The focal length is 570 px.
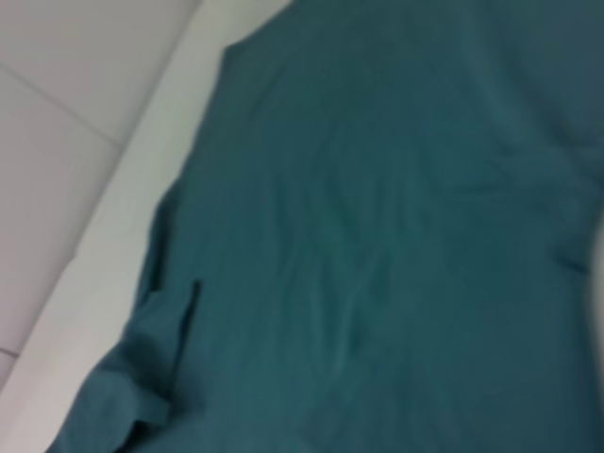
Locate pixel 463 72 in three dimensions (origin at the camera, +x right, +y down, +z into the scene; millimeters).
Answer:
(107, -107, 393)

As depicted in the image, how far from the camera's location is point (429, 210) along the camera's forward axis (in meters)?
0.341

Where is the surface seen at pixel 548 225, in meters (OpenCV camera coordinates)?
(0.114, -0.002, 0.273)

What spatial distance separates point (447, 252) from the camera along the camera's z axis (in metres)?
0.312

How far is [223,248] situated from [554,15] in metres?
0.316

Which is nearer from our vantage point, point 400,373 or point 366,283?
point 400,373

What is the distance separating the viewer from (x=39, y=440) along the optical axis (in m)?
0.616

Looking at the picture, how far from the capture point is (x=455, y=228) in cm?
31.7

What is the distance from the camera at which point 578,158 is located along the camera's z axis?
281mm

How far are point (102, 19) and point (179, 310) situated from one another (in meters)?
0.726

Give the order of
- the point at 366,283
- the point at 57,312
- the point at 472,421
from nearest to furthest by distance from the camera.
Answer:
1. the point at 472,421
2. the point at 366,283
3. the point at 57,312

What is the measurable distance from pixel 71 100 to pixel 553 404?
92.9 cm

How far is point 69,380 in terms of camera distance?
638 millimetres

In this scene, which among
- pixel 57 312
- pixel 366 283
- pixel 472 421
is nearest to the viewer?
pixel 472 421

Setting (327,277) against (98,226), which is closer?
(327,277)

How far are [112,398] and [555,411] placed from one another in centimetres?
32.7

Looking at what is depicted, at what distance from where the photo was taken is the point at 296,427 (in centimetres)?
32.5

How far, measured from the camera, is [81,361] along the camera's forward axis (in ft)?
2.099

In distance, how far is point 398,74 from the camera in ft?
1.493

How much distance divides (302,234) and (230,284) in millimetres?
83

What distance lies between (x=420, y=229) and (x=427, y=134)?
0.261ft

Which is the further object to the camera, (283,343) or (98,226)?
(98,226)

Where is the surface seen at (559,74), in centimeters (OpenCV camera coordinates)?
(14.2, -8.7, 32.5)
